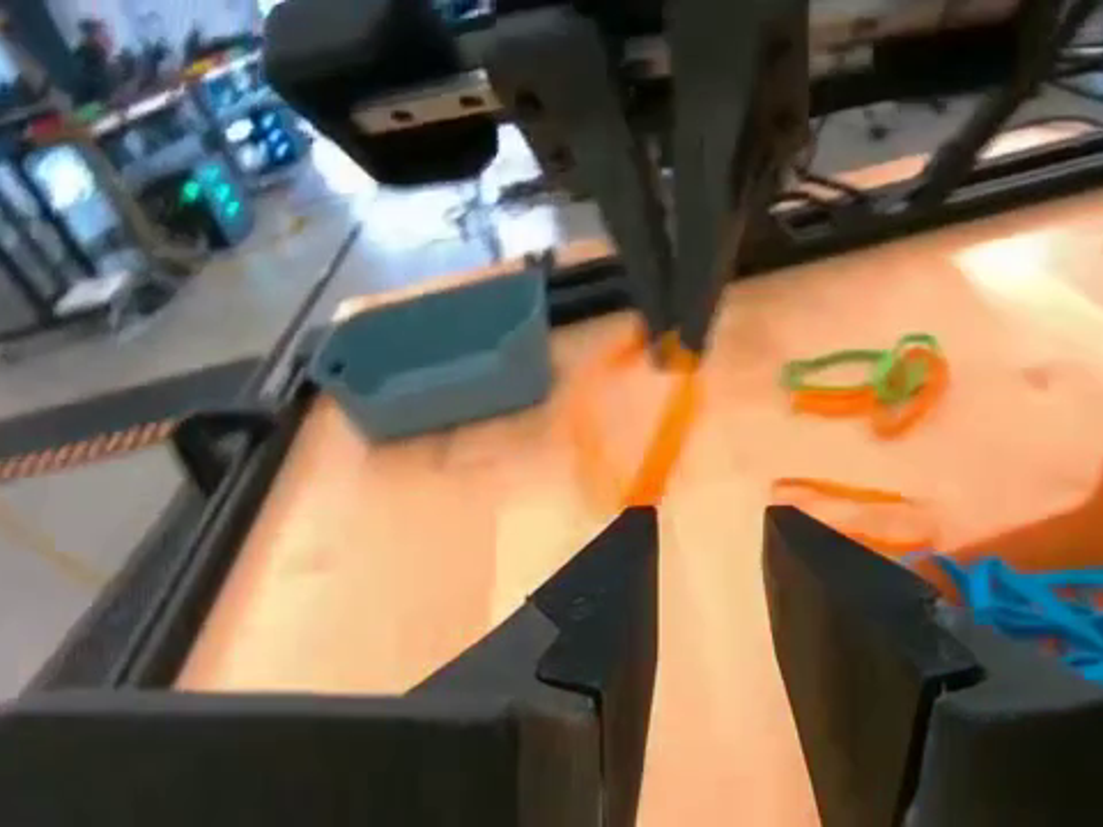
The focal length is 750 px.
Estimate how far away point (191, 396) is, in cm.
278.8
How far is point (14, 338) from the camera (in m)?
3.69
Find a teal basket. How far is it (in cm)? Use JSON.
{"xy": [476, 377], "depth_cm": 46.8}
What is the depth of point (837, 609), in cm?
7.9
